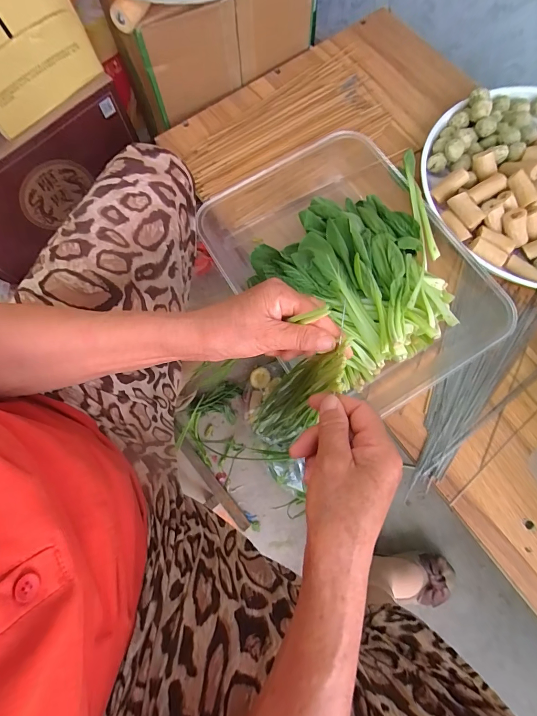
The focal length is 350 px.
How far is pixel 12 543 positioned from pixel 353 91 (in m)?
0.727

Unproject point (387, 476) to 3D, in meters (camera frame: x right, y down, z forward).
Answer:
(0.079, 0.078, 0.231)

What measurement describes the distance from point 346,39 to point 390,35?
0.299ft

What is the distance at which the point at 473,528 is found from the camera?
0.411 metres

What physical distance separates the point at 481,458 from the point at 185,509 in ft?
1.181

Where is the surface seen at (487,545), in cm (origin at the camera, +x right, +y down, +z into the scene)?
(25.6, 21.9, 40.6)

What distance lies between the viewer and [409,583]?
0.588 metres

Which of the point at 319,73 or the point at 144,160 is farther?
the point at 319,73

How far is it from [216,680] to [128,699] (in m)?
0.066

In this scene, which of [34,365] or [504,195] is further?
[504,195]

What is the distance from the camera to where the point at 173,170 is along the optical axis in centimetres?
40.3

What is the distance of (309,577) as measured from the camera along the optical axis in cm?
21.7

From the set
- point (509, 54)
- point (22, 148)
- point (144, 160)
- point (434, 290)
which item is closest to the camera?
point (144, 160)

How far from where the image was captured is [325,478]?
23.1 centimetres

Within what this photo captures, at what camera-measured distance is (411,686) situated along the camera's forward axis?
0.272 m

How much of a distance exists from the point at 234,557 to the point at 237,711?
14.3 centimetres

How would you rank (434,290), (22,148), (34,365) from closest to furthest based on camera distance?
(34,365) → (434,290) → (22,148)

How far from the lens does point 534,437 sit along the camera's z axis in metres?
0.430

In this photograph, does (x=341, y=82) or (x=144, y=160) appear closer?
(x=144, y=160)

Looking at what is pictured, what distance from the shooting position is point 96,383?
14.77 inches

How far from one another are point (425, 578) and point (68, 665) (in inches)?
24.24

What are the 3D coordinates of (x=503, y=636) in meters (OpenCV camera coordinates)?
(0.410, 0.487, 0.609)

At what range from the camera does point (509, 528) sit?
0.403m
